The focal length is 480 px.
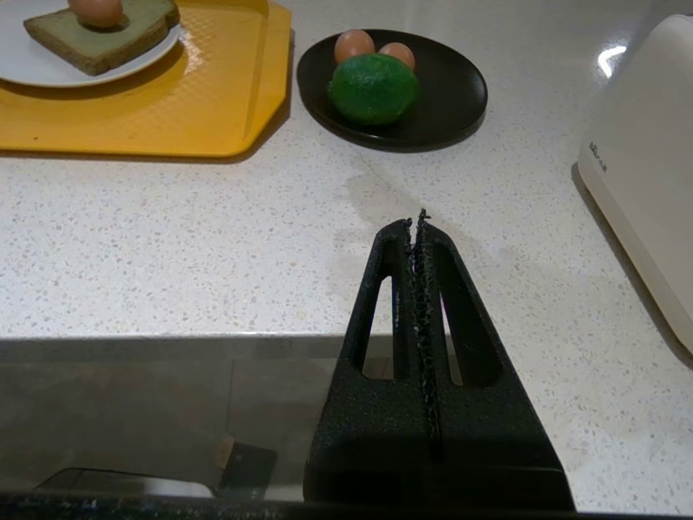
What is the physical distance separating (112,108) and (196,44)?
5.18 inches

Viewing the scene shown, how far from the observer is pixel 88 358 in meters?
0.332

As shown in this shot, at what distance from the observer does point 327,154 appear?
0.443 metres

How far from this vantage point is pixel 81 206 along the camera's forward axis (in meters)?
0.388

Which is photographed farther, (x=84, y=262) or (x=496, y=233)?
(x=496, y=233)

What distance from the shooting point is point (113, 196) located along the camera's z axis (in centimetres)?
39.7

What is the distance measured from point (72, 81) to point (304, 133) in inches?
8.68

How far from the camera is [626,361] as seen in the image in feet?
1.117

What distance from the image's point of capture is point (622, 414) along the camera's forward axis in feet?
1.041

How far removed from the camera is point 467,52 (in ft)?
1.822

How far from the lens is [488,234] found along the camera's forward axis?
40.0 cm

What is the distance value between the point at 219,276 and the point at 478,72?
1.140 feet

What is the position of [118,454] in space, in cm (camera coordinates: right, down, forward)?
(-47.9, 40.9, 102.1)

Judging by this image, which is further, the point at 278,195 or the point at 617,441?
the point at 278,195

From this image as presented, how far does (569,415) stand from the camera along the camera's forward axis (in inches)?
12.37

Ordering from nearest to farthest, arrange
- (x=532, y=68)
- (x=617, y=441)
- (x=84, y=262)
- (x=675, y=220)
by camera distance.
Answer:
(x=617, y=441) → (x=675, y=220) → (x=84, y=262) → (x=532, y=68)

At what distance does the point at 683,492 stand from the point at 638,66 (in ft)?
0.982

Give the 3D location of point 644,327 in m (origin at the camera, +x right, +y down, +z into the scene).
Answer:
(0.229, 0.052, 0.359)

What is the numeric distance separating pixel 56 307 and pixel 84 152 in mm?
151

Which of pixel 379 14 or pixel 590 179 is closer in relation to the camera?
pixel 590 179

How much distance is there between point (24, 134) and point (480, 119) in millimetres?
418

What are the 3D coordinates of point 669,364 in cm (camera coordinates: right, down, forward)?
(23.7, 7.7, 34.2)

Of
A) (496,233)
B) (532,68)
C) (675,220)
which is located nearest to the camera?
(675,220)
